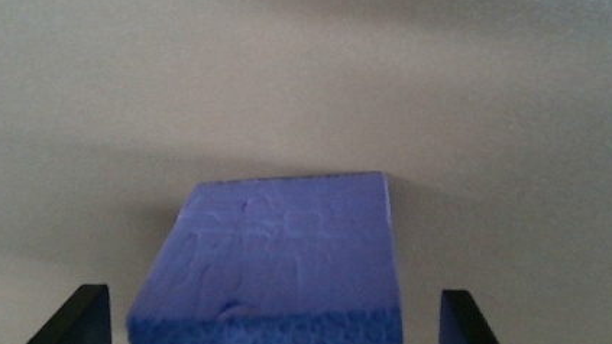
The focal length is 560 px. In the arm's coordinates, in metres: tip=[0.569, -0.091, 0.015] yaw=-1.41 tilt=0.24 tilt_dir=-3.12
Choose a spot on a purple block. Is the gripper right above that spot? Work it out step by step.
Purple block: pixel (266, 331)
Spot straight below the gripper: (276, 317)
Error right in the picture ≈ 0.004 m
Error up in the picture ≈ 0.030 m (measured in the arm's xy plane; from this camera angle, the point appears below the landing spot)
Picture right, in the arm's axes = (cos(yaw), sin(yaw)) = (cos(-1.41), sin(-1.41)) = (0.160, -0.987)
Picture up, in the arm's axes = (-sin(yaw), cos(yaw)) = (0.987, 0.160)
Move = error right · picture right + error up · picture up = 0.004 · (0.160, -0.987) + 0.030 · (0.987, 0.160) = (0.030, 0.001) m
New position = tip + move = (0.569, -0.091) + (0.030, 0.001) = (0.599, -0.090) m
Distance to move = √(0.030² + 0.001²) = 0.030 m
Lined up (within 0.02 m)? 0.030 ≥ 0.02, so no
